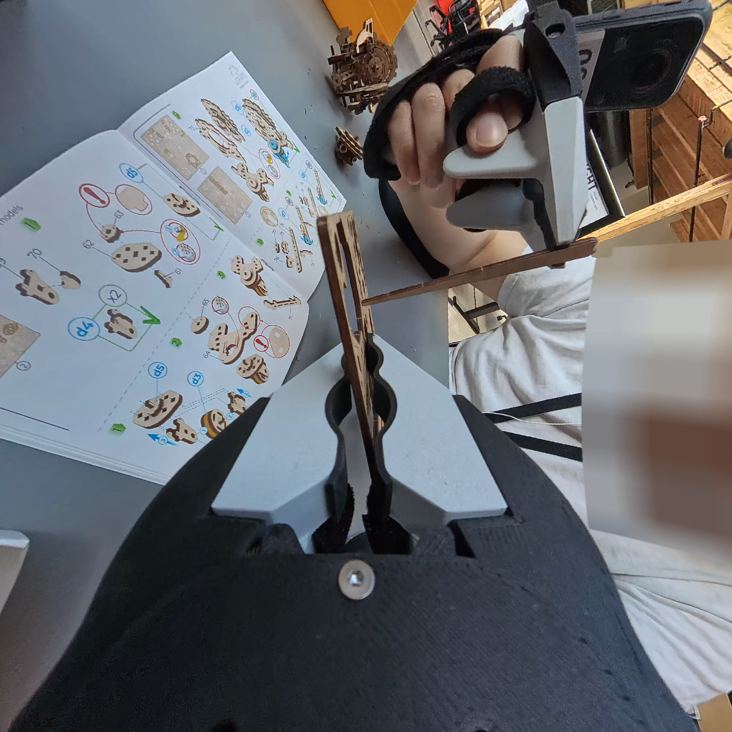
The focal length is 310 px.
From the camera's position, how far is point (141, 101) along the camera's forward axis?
7.02 inches

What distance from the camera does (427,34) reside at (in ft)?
15.480

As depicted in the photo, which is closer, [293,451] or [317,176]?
[293,451]

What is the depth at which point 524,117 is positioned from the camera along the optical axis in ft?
0.496

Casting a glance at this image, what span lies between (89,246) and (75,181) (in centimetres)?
2.8

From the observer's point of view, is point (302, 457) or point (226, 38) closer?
point (302, 457)

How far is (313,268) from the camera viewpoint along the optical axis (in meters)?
0.253

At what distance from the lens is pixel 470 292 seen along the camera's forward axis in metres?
3.268

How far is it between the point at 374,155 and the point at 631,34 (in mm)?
155

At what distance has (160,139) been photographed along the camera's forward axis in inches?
6.94

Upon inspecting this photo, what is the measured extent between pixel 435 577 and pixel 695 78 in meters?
7.237

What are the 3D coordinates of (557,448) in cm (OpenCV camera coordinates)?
(23.2, 10.0, 37.2)

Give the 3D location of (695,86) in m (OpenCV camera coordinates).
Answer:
(4.706, -3.998, 4.390)

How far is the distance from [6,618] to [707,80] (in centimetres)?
757.7

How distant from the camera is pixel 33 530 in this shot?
0.111 m

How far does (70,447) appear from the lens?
0.401ft

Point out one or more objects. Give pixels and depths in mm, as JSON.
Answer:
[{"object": "thin wooden stick", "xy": [475, 273], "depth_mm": 151}]

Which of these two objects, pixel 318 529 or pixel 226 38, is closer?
pixel 318 529
